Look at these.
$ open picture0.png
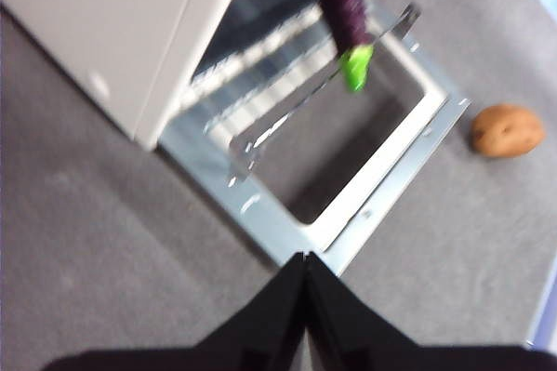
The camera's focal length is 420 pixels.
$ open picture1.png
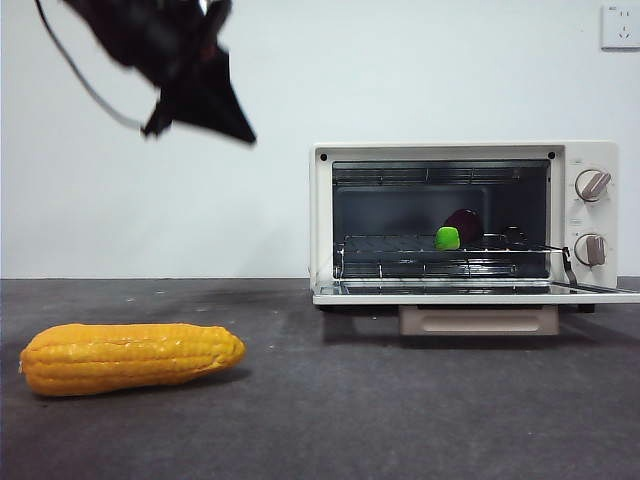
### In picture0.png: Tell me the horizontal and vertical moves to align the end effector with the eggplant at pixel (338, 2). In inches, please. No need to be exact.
Right: 1 inch and up: 3 inches

